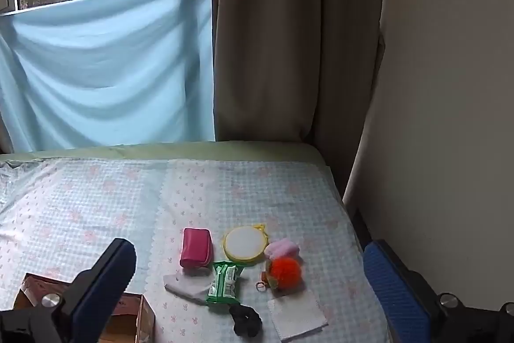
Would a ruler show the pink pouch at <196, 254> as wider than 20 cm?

no

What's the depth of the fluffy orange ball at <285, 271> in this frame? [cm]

54 cm

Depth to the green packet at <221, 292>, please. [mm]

530 mm

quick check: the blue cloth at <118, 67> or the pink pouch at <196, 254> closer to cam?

the pink pouch

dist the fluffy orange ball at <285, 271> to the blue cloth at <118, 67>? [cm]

103 cm

